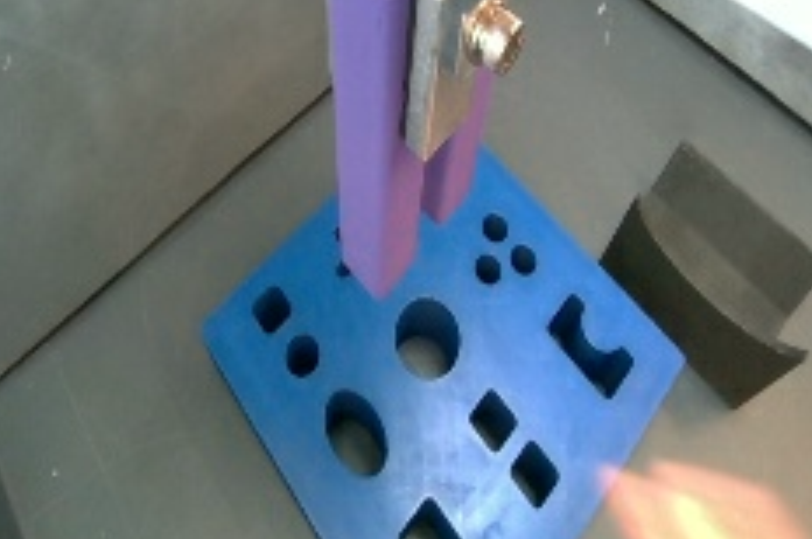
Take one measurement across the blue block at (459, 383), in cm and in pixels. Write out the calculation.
Real size ≈ 22.6 cm
Edge pixels: (314, 522), (589, 259)
Size in the image = √((589 − 314)² + (522 − 259)²) = 381 px
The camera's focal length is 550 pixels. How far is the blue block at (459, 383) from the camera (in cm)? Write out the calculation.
Depth = focal length × real size / size in the image = 550 × 22.6 / 381 = 32.6 cm
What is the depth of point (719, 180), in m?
0.424
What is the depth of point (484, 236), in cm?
39.1
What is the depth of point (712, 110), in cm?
49.8
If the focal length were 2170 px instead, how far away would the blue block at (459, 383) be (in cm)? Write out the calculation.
Depth = focal length × real size / size in the image = 2170 × 22.6 / 381 = 128.7 cm
